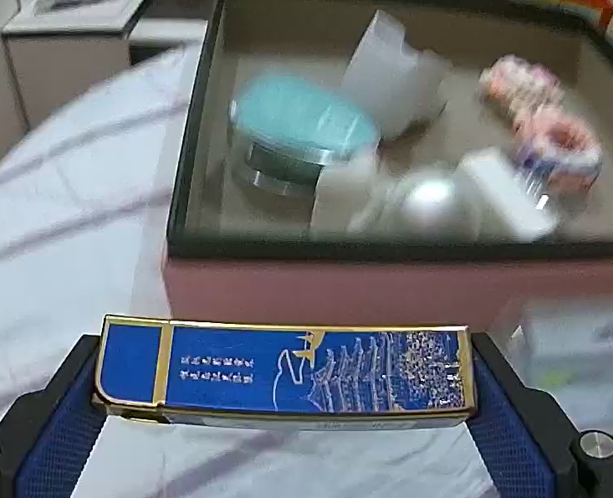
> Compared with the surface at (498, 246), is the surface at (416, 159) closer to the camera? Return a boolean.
False
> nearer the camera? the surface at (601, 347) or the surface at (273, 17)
The surface at (601, 347)
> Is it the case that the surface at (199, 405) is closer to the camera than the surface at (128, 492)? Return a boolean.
True
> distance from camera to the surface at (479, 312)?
~19.2 centimetres
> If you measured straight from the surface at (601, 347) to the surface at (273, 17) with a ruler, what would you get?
~28.2 centimetres
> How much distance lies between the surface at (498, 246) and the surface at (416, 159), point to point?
~11.5 centimetres
